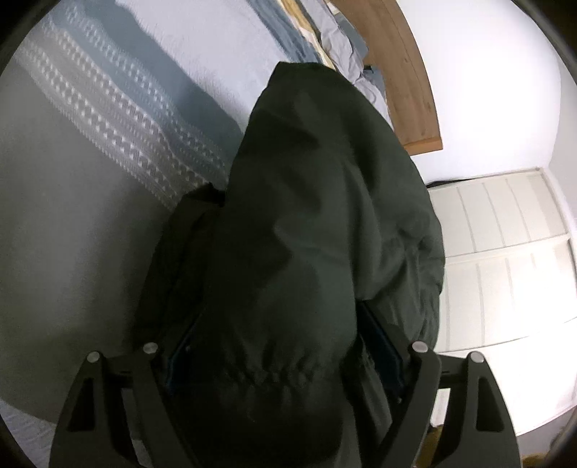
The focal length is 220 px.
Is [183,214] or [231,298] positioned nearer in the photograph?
[231,298]

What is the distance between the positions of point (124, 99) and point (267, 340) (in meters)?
0.155

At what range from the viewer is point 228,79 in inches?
6.78

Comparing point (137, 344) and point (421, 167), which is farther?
point (421, 167)

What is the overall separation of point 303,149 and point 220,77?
0.156 meters

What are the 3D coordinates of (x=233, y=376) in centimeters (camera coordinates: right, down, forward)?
(-1.9, 4.8, 6.8)

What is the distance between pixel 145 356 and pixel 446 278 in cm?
178.9

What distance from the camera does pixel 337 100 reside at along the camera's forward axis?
10.2 cm

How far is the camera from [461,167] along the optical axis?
136.1 cm

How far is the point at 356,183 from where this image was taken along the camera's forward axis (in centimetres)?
9.6

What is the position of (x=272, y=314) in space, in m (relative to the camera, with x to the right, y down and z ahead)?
(-0.005, 0.025, 0.074)

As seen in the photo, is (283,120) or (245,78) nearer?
(283,120)

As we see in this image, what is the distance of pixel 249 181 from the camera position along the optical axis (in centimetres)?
9.2

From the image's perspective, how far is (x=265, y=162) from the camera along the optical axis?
0.094m

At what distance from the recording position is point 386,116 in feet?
3.090

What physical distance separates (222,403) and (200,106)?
191 millimetres

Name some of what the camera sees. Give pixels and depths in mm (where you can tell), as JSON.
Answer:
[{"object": "wooden headboard", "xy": [407, 72], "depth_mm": 834}, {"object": "bedcover", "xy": [72, 216]}, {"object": "white panelled door", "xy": [504, 234]}, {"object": "big dark green padded jacket", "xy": [306, 216], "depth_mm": 84}]

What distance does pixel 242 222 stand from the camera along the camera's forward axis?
0.283ft
